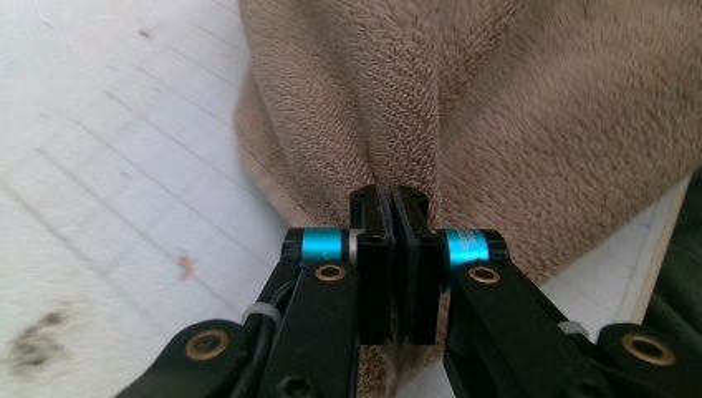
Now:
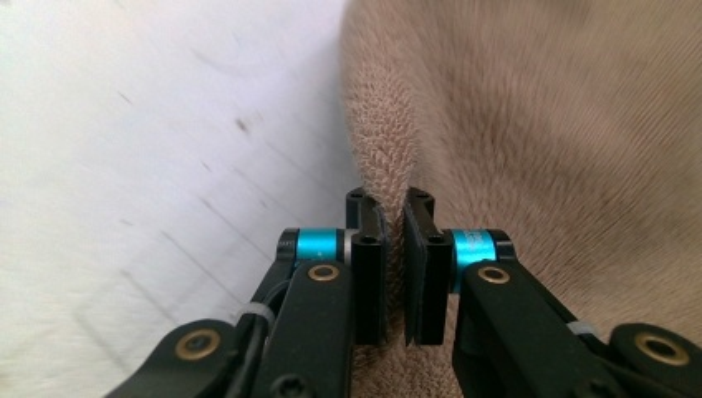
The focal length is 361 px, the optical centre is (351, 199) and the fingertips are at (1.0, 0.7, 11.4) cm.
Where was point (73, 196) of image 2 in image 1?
out of view
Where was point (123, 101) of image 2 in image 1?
[44, 26]
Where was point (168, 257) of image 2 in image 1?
[77, 137]
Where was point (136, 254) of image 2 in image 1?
[48, 136]
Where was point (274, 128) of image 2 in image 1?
[172, 32]
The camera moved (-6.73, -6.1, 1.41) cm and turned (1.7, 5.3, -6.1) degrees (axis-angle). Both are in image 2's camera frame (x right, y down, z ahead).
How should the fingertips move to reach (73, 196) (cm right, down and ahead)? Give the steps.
Same point in image 1: out of view, so can't triangulate
Depth by eye ≈ 14.6 cm
Right of the camera ≈ -11.4 cm
Down from the camera ≈ -0.1 cm
Offset = (right, down, depth) - fingertips = (-11.4, -0.1, 14.6) - (1.0, 0.7, 11.4) = (-12.4, -0.8, 3.2) cm
Between the fingers? no
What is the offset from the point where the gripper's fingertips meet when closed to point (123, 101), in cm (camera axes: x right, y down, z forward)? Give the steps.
Same point in image 1: (44, 26)
Lens distortion: small
Corrected for the turn = (44, 26) rotated by (-1.7, -5.3, 6.1) degrees = (9, -11)
Shift in x = 9 - 123 = -114 px
Pixels from centre = 9 - 351 = -342 px
Depth = (focal length * move right - pixels from centre * move ahead) / shift = (361 * (-6.73) - (-342) * 1.41) / (-114) = (-2429.53 - (-482.22)) / (-114) = -1947.31 / (-114) = 17.1 cm
Right of the camera = (x - centre x) * depth / focal length = (123 - 351) * 17.1 / 361 = -10.8 cm
Down from the camera = (y - centre y) * depth / focal length = (101 - 199) * 17.1 / 361 = -4.6 cm
Offset = (right, down, depth) - fingertips = (-10.8, -4.6, 17.1) - (1.0, 0.7, 11.4) = (-11.8, -5.3, 5.7) cm
Between the fingers? no
